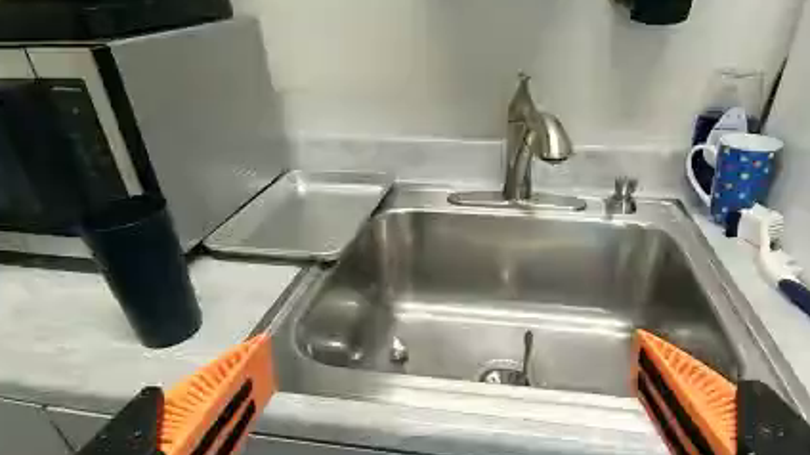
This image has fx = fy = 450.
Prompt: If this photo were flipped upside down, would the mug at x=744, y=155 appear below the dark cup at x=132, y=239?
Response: Yes

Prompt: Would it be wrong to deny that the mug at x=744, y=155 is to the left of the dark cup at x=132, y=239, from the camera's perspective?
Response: No

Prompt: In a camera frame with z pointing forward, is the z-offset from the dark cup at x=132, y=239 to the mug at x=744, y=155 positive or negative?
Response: Positive

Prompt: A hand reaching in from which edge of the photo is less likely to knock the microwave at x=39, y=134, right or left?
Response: Right

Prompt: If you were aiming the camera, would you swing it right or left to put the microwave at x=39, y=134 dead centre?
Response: Left

